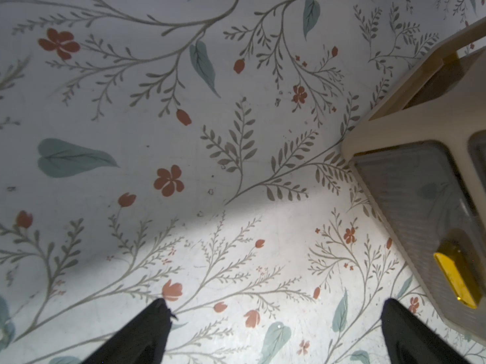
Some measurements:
Hey, how wide's the gold handle, in inches?
Answer:
0.6
Work out how far the gold handle is from the camera's viewpoint. I need it in inches.
Answer:
5.6
